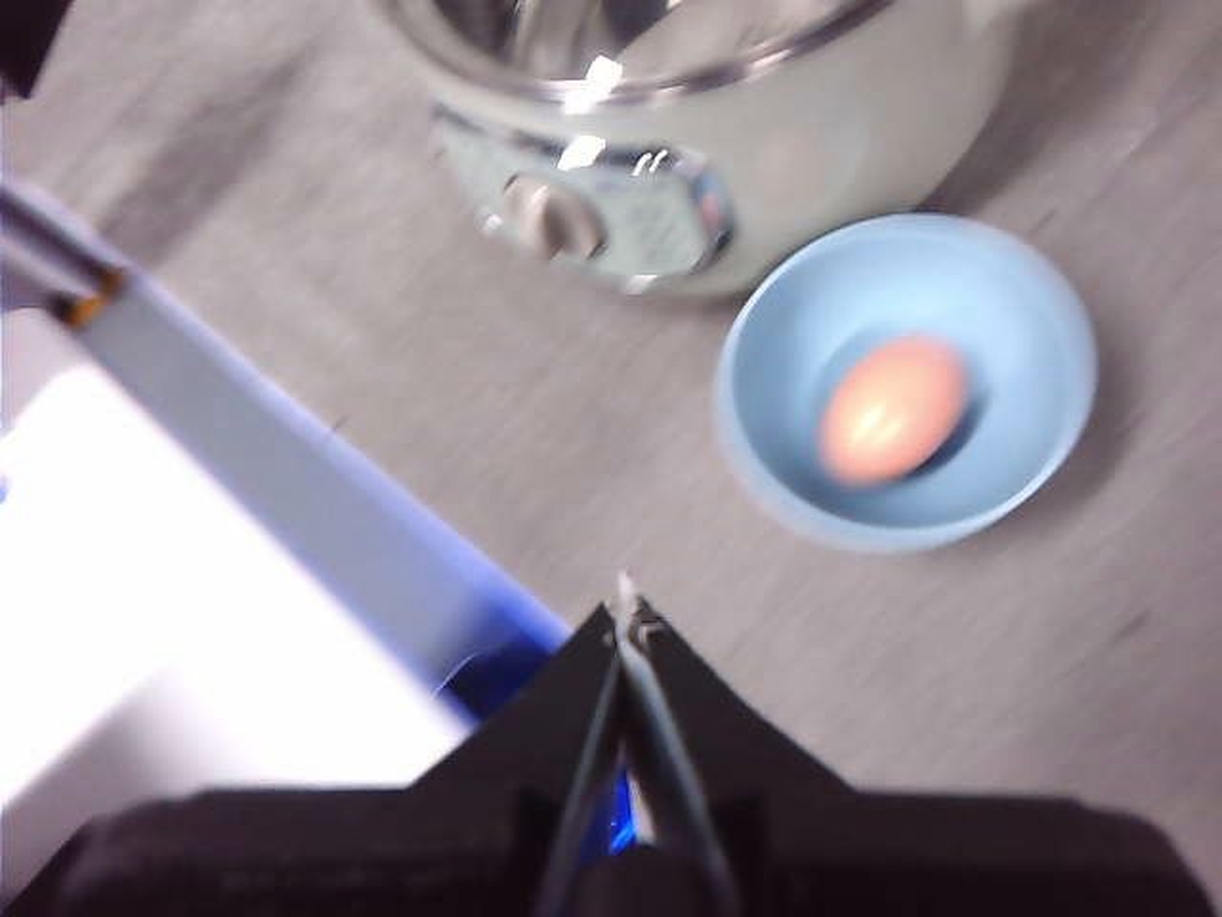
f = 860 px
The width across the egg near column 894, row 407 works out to 4.3 cm.
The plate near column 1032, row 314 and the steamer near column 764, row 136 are 11.5 cm apart.
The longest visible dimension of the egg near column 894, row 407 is 6.3 cm.
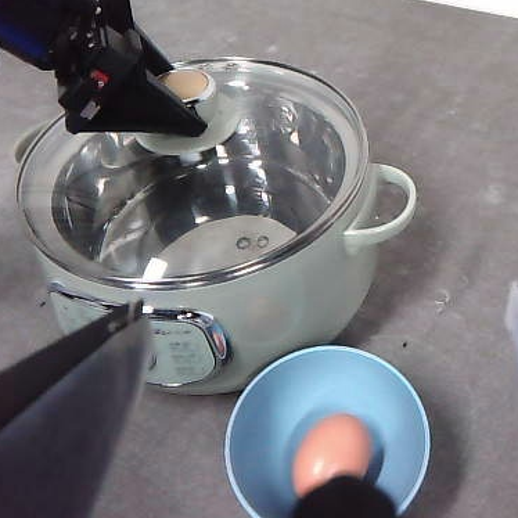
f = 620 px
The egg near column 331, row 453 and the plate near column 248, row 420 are 5.5 cm apart.
